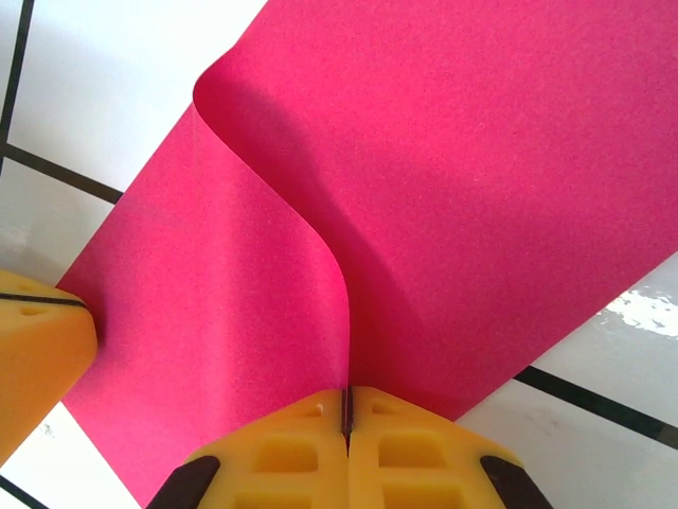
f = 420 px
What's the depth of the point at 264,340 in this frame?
10.0 centimeters
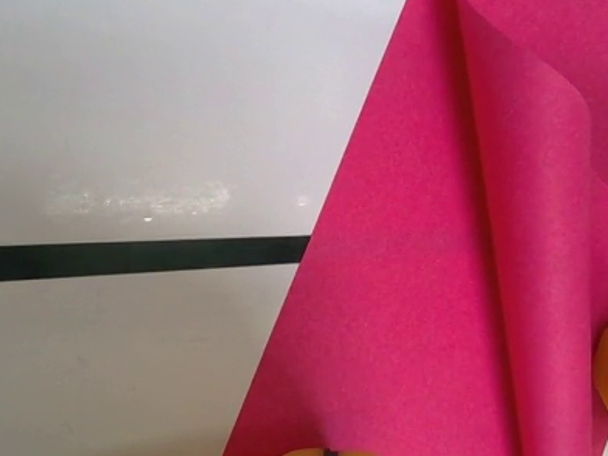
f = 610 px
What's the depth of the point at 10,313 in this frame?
7.0 centimeters
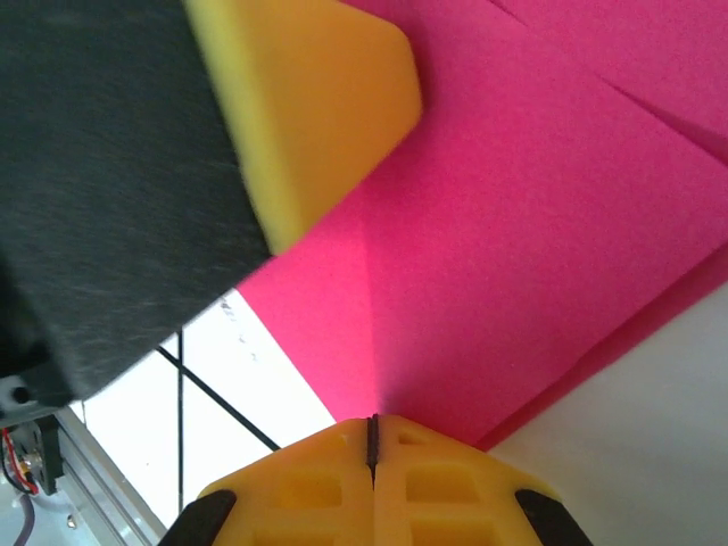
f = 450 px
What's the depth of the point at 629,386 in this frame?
7.0 centimeters
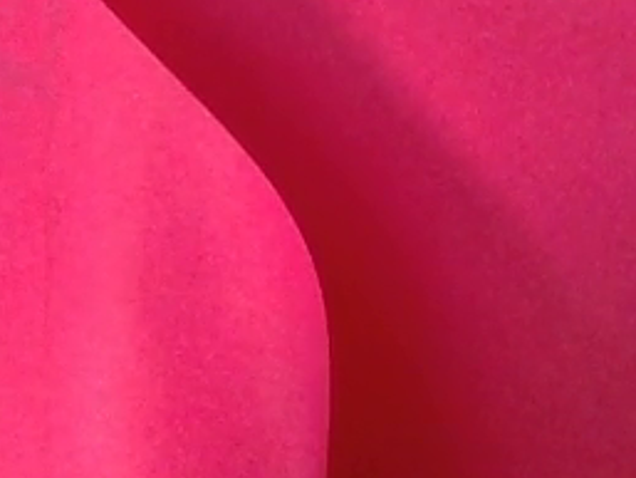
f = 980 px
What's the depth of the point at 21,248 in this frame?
11.8 centimeters
